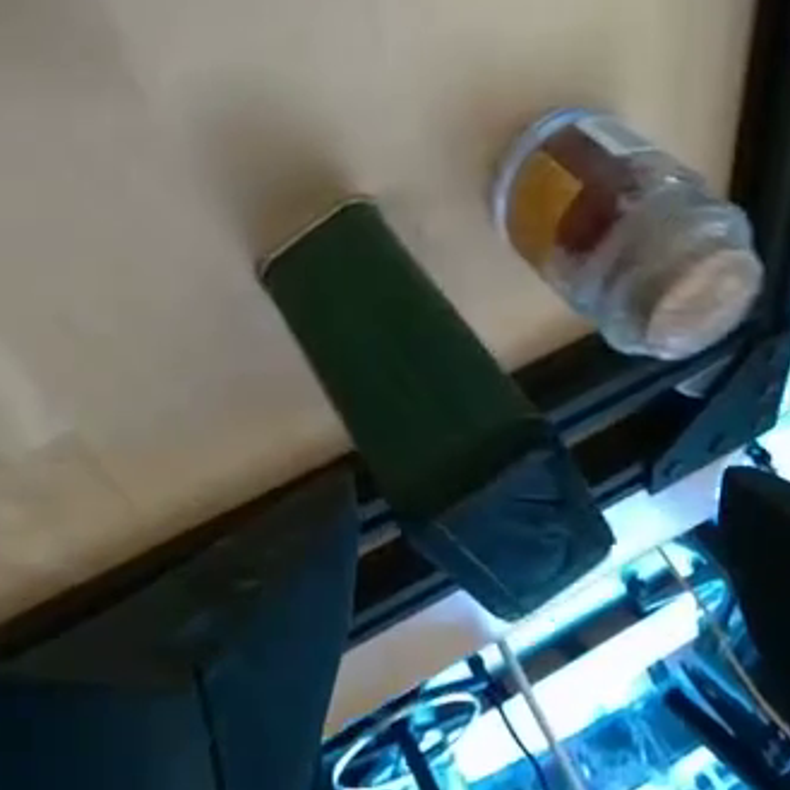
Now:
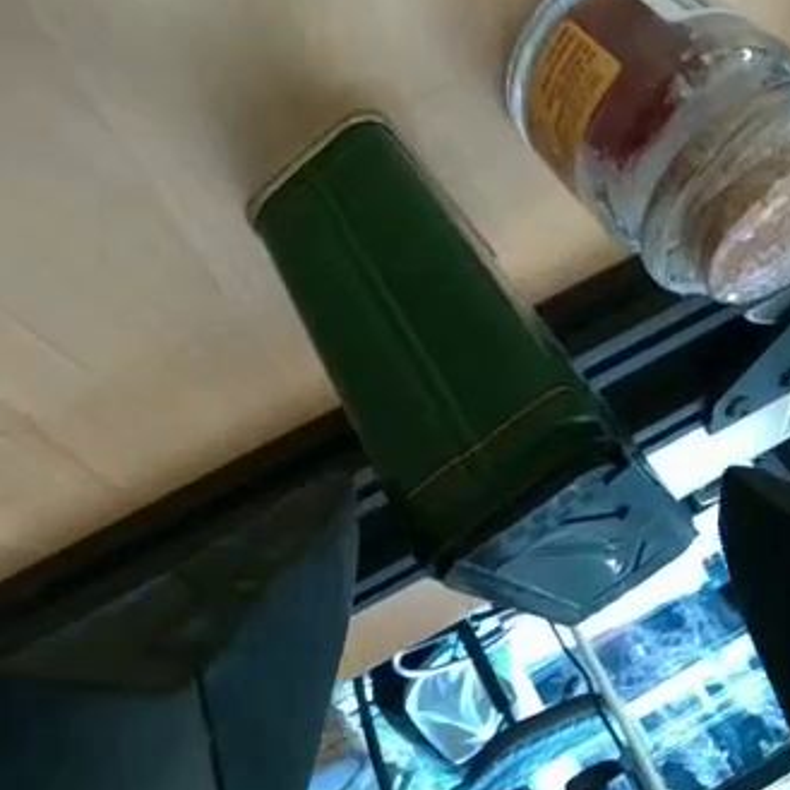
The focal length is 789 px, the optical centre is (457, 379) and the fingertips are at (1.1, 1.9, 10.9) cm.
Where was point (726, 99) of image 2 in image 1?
[656, 212]
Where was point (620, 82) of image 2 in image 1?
[581, 197]
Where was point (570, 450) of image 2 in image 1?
[522, 435]
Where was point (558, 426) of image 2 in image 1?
[513, 419]
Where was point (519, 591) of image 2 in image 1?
[478, 571]
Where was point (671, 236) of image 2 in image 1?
[618, 308]
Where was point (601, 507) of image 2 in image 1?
[543, 494]
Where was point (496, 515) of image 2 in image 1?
[465, 485]
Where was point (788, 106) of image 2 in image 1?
[701, 217]
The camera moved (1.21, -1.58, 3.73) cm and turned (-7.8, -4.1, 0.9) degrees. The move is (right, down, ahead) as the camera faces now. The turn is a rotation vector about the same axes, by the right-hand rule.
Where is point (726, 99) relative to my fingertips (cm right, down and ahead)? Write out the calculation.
Same point in image 1: (656, 212)
Lens distortion: small, but the shift is too small to rely on once the turn is undone
Estimated depth ≈ 12.1 cm
Right of the camera = (x − centre x) × depth ÷ focal length = (726 − 457) × 12.1 ÷ 789 = 4.1 cm
Down from the camera = (y − centre y) × depth ÷ focal length = (99 − 379) × 12.1 ÷ 789 = -4.3 cm
Offset = (right, down, depth) − fingertips = (4.1, -4.3, 12.1) − (1.1, 1.9, 10.9) = (3.0, -6.2, 1.2) cm
Would the fingertips close on that exact spot? no
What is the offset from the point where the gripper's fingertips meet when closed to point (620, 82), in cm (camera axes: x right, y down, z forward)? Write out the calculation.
Same point in image 1: (581, 197)
Lens distortion: small
Without the rotation = (581, 197) rotated by (7.8, 4.1, -0.9) degrees = (642, 73)
Disparity in x = 642 − 620 = 22 px
Pixels from centre = 642 − 457 = 185 px
Depth = (focal length × move right − pixels from centre × move ahead) ÷ disparity = (789 × 1.21 − 185 × 3.73) ÷ 22 = (954.69 − 690.05) ÷ 22 = 264.64 ÷ 22 = 12.0 cm
Right of the camera = (x − centre x) × depth ÷ focal length = (620 − 457) × 12.0 ÷ 789 = 2.5 cm
Down from the camera = (y − centre y) × depth ÷ focal length = (82 − 379) × 12.0 ÷ 789 = -4.5 cm
Offset = (right, down, depth) − fingertips = (2.5, -4.5, 12.0) − (1.1, 1.9, 10.9) = (1.4, -6.4, 1.1) cm
Would the fingertips close on that exact spot? no
